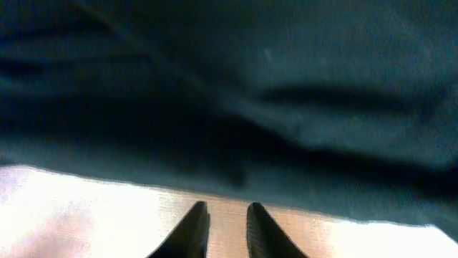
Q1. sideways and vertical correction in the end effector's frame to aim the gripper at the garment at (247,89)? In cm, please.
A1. 1.0 cm right, then 3.9 cm up

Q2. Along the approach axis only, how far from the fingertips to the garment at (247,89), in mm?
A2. about 48 mm

